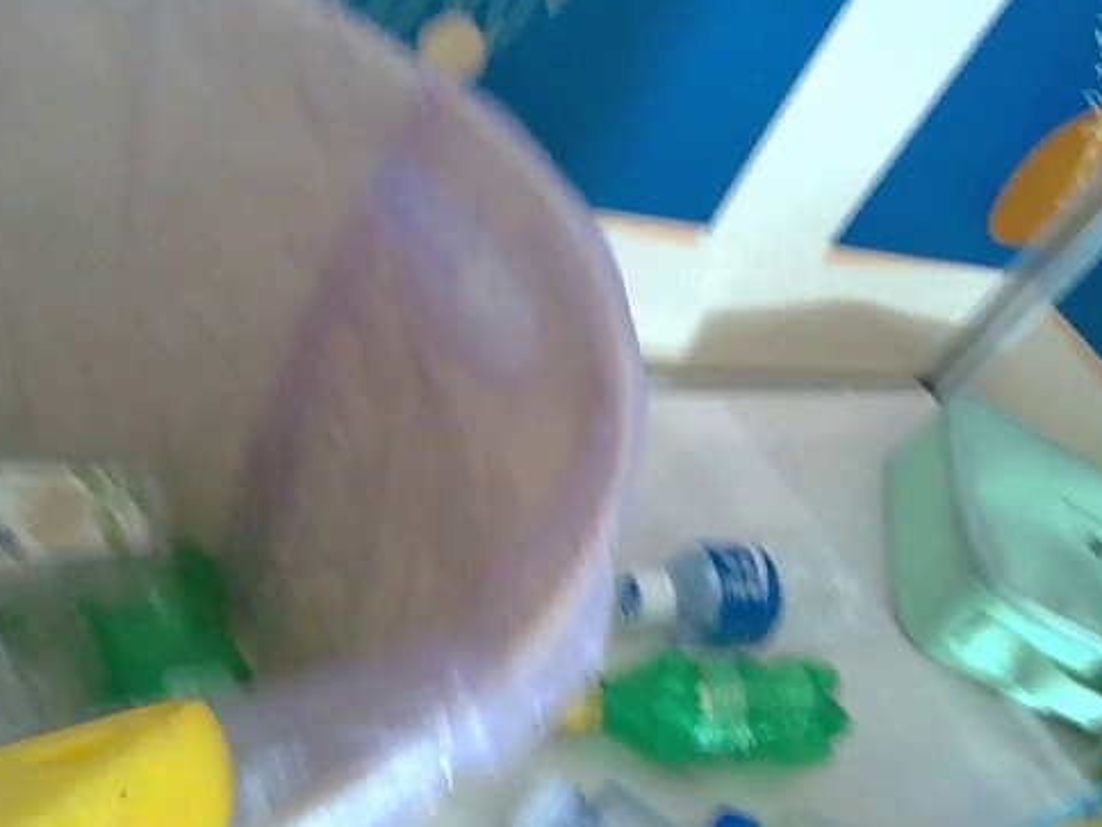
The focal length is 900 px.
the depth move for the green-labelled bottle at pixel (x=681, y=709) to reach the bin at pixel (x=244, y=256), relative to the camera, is closer
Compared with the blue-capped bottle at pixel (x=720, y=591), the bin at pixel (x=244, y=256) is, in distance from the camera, closer.
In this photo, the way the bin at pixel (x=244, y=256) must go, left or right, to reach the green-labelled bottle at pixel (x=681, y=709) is right.
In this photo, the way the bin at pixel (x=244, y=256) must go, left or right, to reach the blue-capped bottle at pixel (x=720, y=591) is right.
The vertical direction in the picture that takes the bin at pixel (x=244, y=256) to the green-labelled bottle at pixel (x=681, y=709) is down.
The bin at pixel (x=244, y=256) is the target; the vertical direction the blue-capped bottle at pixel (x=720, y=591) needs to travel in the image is up.
